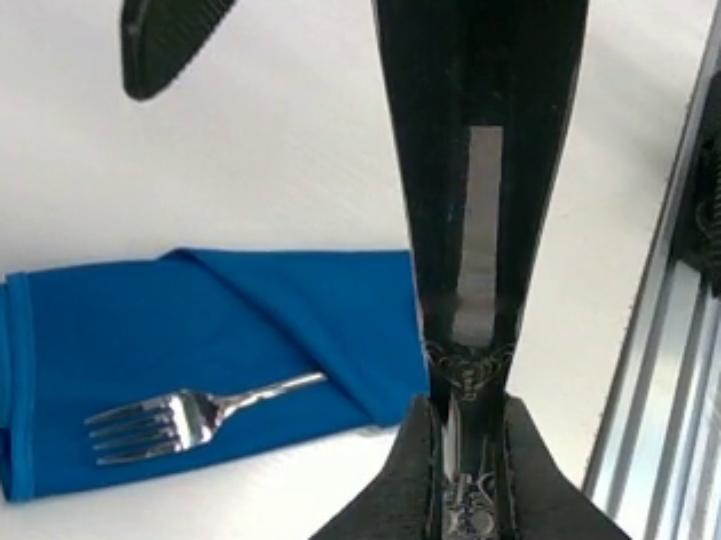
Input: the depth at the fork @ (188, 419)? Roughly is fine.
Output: Roughly 17 inches from the viewpoint.
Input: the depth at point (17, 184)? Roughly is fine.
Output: Roughly 18 inches from the viewpoint.
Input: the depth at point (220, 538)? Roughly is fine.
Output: Roughly 17 inches from the viewpoint.
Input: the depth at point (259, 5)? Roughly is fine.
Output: Roughly 22 inches from the viewpoint.
